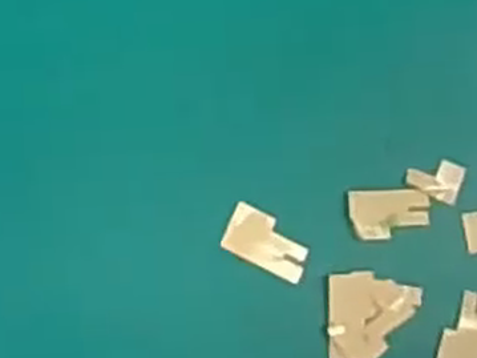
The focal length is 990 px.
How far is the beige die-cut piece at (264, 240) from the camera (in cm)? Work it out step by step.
Endpoints: (227, 223), (305, 262)
Physical span: about 2.8 cm
Apparent span = sqrt((305 - 227)^2 + (262 - 223)^2) = 87 px
Distance = focal length * physical span / apparent span = 990 * 2.8 / 87 = 31.9 cm
